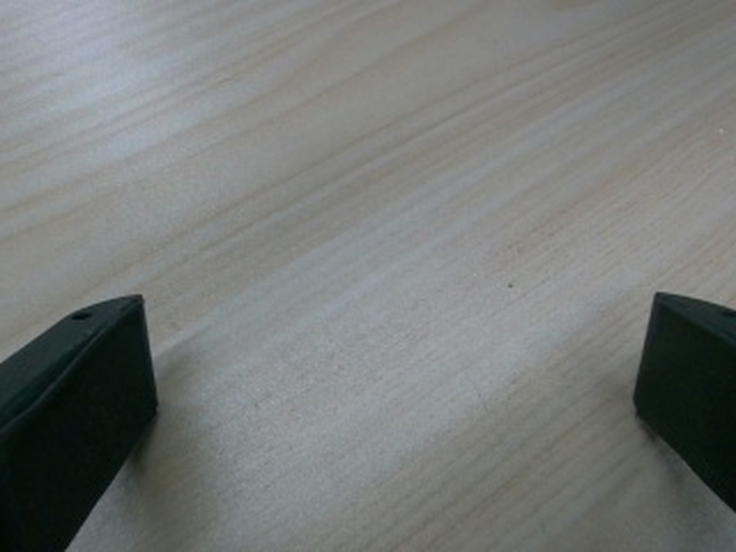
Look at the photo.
What's the camera depth reading for the point at (484, 102)? Answer: 14.5 cm
What's the spatial distance between the point at (166, 454) and the point at (205, 146)? Answer: 8.0 cm
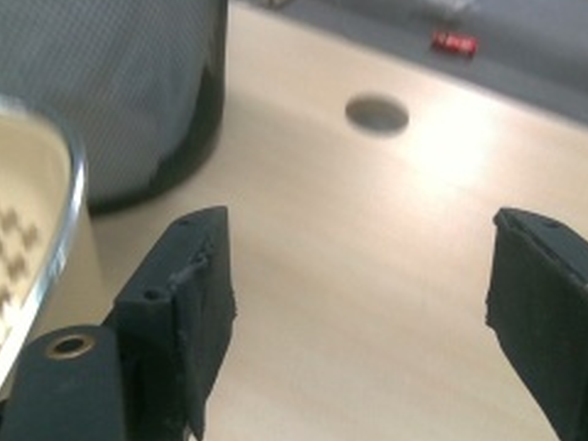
What's the camera depth reading for the point at (216, 57)? Answer: 32.8 cm
What's the spatial distance between the point at (216, 57) and the point at (483, 94)? Answer: 22.9 cm
